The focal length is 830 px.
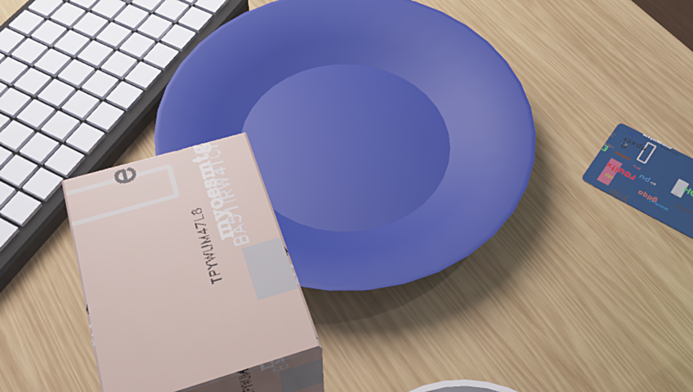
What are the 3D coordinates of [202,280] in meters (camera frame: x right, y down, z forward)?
(-0.045, 0.026, 0.256)

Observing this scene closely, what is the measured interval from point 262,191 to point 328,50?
28.7 cm

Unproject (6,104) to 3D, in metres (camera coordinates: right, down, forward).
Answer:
(-0.208, -0.056, 0.506)

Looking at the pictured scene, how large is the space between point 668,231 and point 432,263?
14.5 centimetres

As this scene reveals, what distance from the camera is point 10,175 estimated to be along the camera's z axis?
476mm

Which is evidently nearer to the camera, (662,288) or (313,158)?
(662,288)

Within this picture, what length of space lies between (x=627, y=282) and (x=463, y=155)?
4.67 inches

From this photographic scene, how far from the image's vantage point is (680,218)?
481 millimetres

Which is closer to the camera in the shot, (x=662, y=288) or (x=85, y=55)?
(x=662, y=288)

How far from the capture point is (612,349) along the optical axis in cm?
43.6

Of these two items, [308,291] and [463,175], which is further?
[463,175]

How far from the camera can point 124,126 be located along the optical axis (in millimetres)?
500

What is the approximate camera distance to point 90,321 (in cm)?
24.8

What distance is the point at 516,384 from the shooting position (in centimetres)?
42.6

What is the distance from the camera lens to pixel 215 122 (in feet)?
1.666

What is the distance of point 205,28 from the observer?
1.793 ft

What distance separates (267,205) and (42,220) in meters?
0.240
